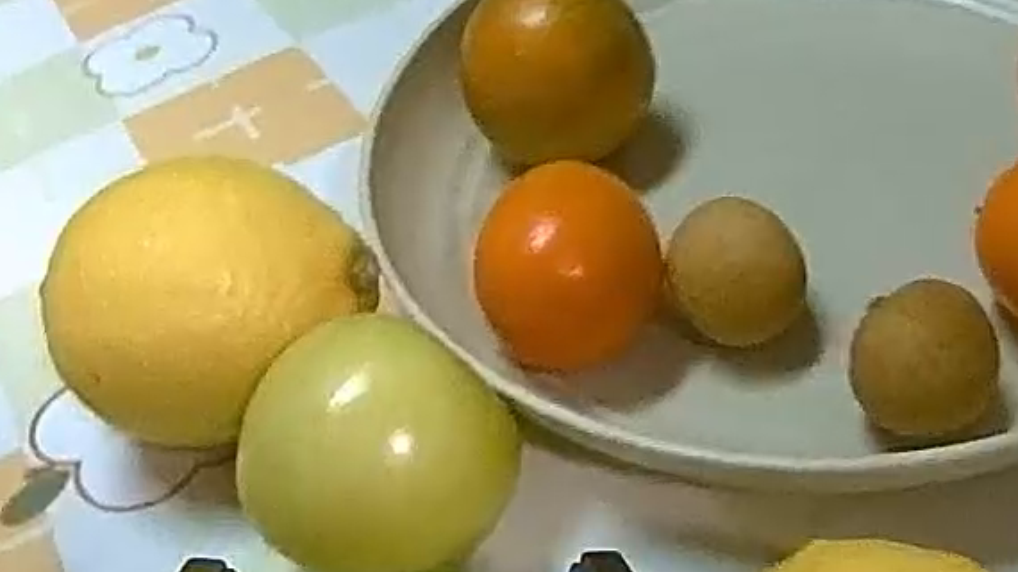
Operator: How far from the camera would you say the yellow lemon at <191, 270> is? No need to be exact.
Robot: 0.24 m
Operator: To pick up the dark orange at <568, 254>, how wide is it across? No need to be exact.
Robot: 0.03 m
Operator: Estimate the distance between the camera and the dark orange at <568, 254>. No need to be exact.
Robot: 0.24 m
Operator: What's the camera depth reading for the beige plate? No need to be exact.
Robot: 0.31 m
